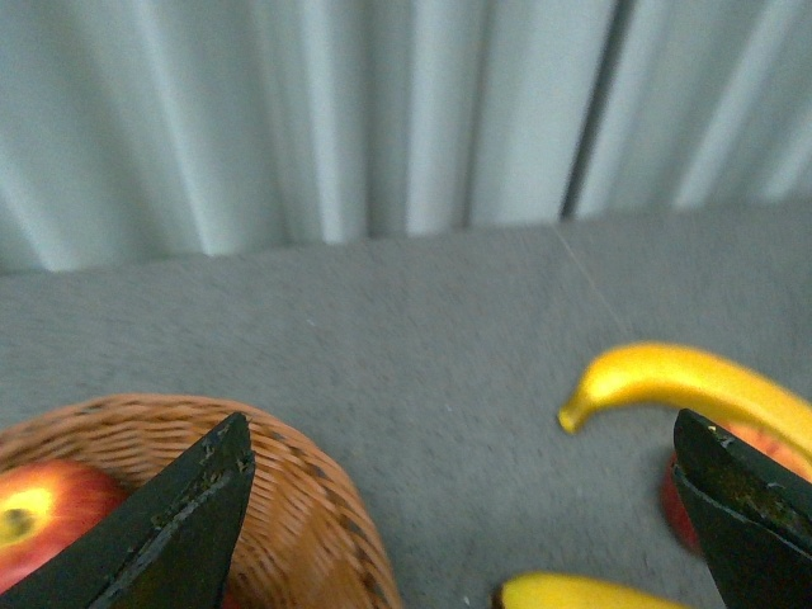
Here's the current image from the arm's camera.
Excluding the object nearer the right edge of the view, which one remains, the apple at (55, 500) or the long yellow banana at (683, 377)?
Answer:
the apple
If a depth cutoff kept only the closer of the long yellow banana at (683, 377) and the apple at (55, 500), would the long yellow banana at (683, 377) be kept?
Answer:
no
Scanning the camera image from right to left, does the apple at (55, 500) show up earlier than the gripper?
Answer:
no
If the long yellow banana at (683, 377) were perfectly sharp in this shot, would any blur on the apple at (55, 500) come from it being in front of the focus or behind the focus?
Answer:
in front of the focus
